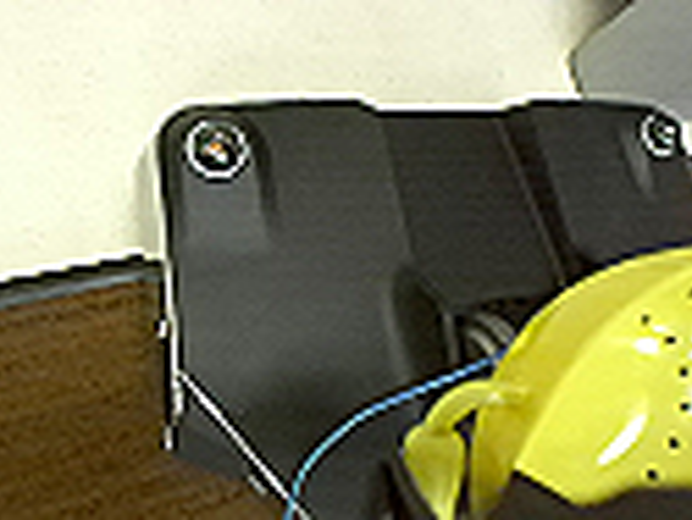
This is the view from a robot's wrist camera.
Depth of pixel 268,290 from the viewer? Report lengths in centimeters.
About 44 centimeters.

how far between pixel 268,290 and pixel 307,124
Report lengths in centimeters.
I get 17 centimeters.

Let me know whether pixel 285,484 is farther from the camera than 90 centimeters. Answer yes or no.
No.

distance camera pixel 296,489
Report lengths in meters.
Approximately 0.39 meters.

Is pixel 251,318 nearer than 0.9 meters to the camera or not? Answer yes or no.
Yes.

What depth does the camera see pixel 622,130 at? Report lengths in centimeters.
About 62 centimeters.

